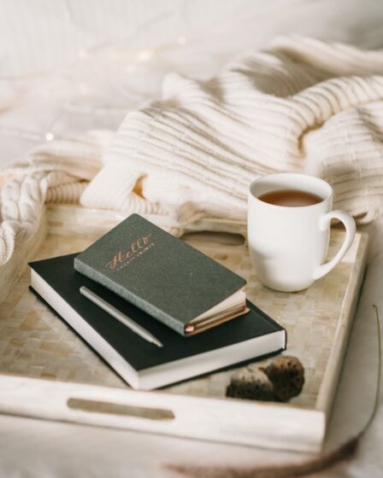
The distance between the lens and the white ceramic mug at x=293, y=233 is 102.2 cm.
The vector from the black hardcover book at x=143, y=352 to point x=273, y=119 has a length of 39.6 cm.
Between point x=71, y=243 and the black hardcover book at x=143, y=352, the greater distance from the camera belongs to point x=71, y=243.
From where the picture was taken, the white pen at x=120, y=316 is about 96.1 cm away.
